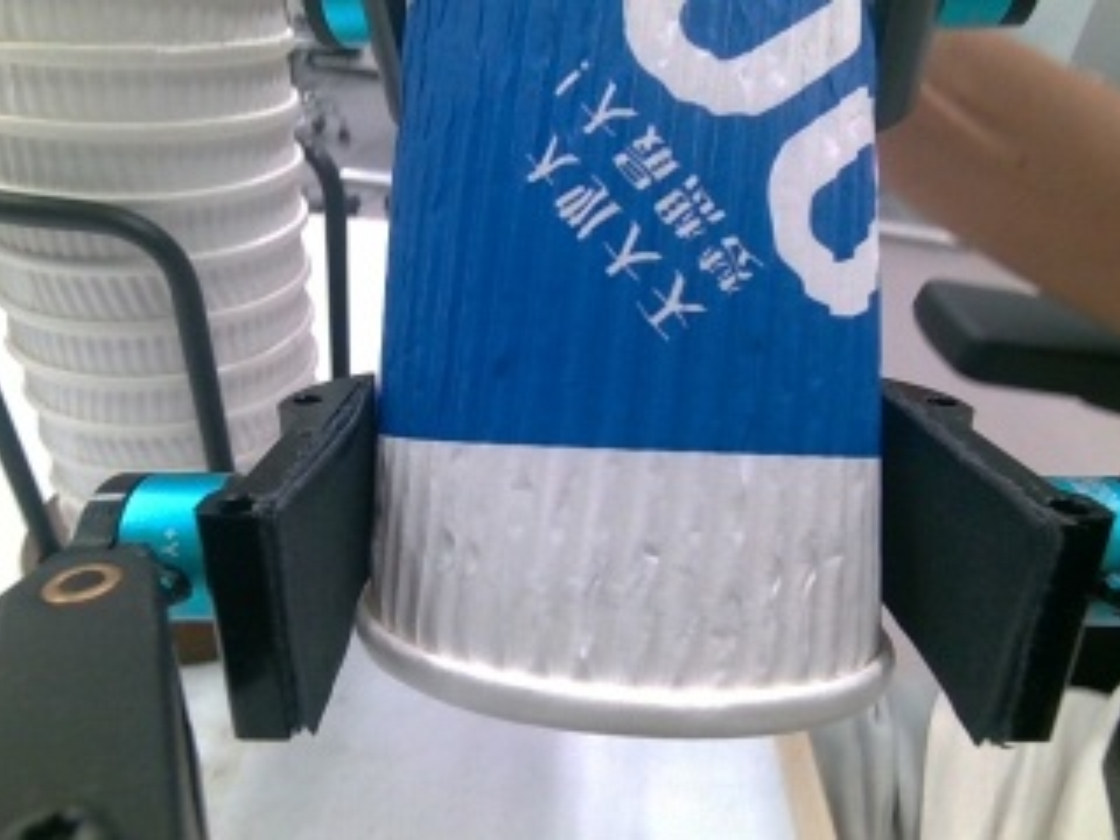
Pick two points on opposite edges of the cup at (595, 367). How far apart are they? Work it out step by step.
Actual span ≈ 5.4 cm
Edge pixels: (383, 367), (876, 367)
Span in the image = 876 − 383 = 493 px
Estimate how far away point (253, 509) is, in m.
0.069
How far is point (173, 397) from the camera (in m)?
0.187
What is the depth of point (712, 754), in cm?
20.6
